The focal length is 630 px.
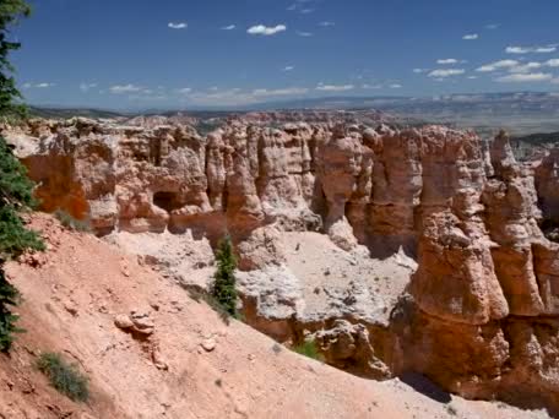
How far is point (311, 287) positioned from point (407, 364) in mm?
13527

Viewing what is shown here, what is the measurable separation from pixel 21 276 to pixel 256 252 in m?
21.9

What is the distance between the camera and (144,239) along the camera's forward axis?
32.6 meters

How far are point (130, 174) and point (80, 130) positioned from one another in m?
3.57

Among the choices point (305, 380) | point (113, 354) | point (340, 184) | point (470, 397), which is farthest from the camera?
point (340, 184)

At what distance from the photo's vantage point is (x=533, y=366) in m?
19.5

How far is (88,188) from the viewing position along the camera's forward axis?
29457 millimetres

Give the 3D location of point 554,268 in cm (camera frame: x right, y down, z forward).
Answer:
(861, 186, 2006)

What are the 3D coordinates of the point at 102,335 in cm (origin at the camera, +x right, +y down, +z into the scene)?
(-380, 270, 1355)

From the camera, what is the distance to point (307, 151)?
40140 millimetres

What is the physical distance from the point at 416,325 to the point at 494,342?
2496 millimetres

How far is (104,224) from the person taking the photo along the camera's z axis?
3041cm

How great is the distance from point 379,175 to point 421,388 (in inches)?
904

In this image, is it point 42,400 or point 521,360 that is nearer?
point 42,400

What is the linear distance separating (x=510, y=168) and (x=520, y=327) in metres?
5.61

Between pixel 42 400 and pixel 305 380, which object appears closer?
pixel 42 400

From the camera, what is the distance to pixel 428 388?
64.9 feet

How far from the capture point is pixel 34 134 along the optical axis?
103 ft

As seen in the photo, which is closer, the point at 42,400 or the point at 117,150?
the point at 42,400

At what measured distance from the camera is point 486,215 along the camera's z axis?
69.3 ft

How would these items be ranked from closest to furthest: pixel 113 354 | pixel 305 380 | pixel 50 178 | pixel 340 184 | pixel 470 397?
pixel 113 354 < pixel 305 380 < pixel 470 397 < pixel 50 178 < pixel 340 184

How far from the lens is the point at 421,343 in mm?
20555

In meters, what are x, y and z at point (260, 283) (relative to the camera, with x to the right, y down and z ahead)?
(-1.00, 3.88, 33.24)
